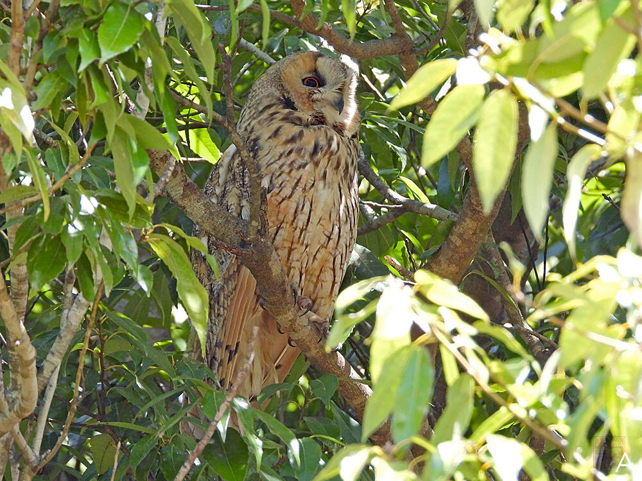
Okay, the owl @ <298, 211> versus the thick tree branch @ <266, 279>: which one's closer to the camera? The thick tree branch is closest.
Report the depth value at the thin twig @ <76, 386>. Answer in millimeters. Estimated at 950 mm.
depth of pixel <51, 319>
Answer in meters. Maybe 1.221 m.
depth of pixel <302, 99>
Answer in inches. It's 52.2 in away.
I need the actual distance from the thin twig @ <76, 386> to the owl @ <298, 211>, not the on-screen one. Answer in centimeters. It's about 38.6 cm.
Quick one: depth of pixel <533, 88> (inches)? Maybe 27.1 in.
